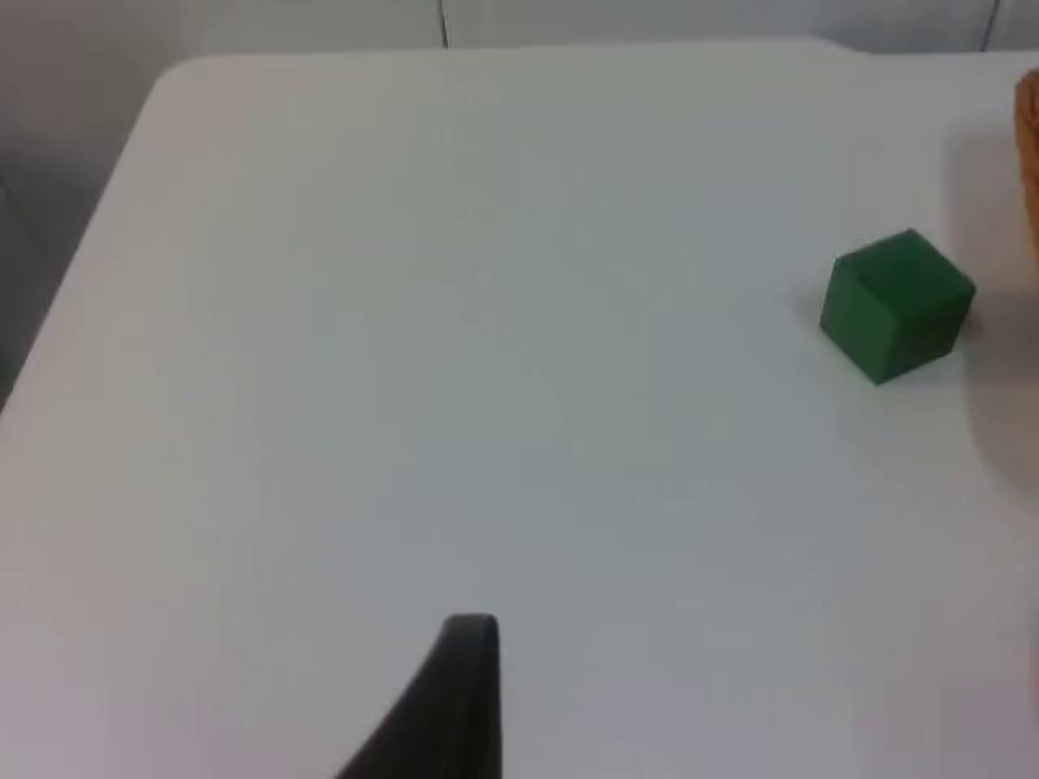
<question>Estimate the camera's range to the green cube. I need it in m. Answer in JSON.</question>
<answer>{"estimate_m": 0.486}</answer>
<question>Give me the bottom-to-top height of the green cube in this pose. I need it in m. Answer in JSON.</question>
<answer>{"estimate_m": 0.050}</answer>
